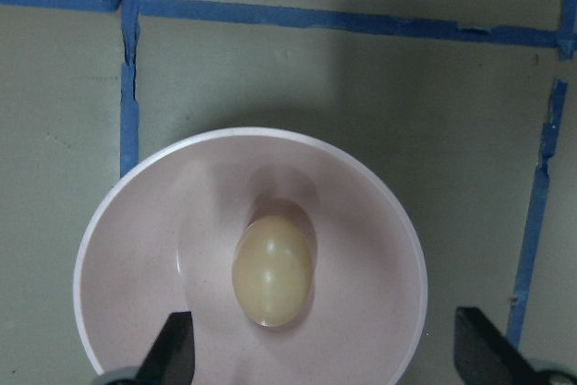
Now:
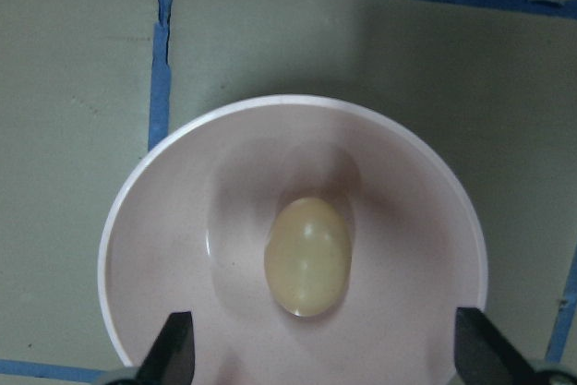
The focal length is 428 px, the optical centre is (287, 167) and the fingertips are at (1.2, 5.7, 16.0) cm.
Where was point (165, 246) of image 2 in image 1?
[138, 268]
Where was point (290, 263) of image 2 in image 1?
[256, 278]
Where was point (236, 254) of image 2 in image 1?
[207, 272]
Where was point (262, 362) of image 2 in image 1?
[235, 372]
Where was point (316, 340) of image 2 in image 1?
[284, 348]
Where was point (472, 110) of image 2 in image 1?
[416, 128]
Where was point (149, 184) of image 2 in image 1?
[120, 210]
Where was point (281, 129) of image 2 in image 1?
[241, 156]
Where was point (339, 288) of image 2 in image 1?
[302, 299]
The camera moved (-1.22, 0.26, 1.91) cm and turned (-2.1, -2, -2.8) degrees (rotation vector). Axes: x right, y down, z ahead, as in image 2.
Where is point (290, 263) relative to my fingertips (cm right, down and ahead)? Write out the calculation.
Match in image 1: (256, 278)
Lens distortion: small
Without the rotation = (256, 278) rotated by (2.1, 2, 2.8) degrees = (266, 260)
Shift in x = 266 - 290 = -24 px
Pixels from centre = 266 - 287 = -21 px
Depth = (focal length * move right - pixels from centre * move ahead) / shift = (428 * (-1.22) - (-21) * 1.91) / (-24) = (-522.16 - (-40.11)) / (-24) = -482.05 / (-24) = 20.1 cm
Right of the camera = (x - centre x) * depth / focal length = (290 - 287) * 20.1 / 428 = 0.1 cm
Down from the camera = (y - centre y) * depth / focal length = (263 - 167) * 20.1 / 428 = 4.5 cm
From the fingertips = (right, down, depth) - fingertips = (0.1, 4.5, 20.1) - (1.2, 5.7, 16.0) = (-1.1, -1.2, 4.1) cm
Between the fingers? no
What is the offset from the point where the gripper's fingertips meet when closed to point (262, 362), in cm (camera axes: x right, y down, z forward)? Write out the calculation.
Match in image 1: (235, 372)
Lens distortion: small
Without the rotation = (235, 372) rotated by (2.1, 2, 2.8) degrees = (241, 350)
Shift in x = 241 - 262 = -21 px
Pixels from centre = 241 - 287 = -46 px
Depth = (focal length * move right - pixels from centre * move ahead) / shift = (428 * (-1.22) - (-46) * 1.91) / (-21) = (-522.16 - (-87.86)) / (-21) = -434.3 / (-21) = 20.7 cm
Right of the camera = (x - centre x) * depth / focal length = (262 - 287) * 20.7 / 428 = -1.2 cm
Down from the camera = (y - centre y) * depth / focal length = (362 - 167) * 20.7 / 428 = 9.4 cm
From the fingertips = (right, down, depth) - fingertips = (-1.2, 9.4, 20.7) - (1.2, 5.7, 16.0) = (-2.4, 3.7, 4.7) cm
Between the fingers? no
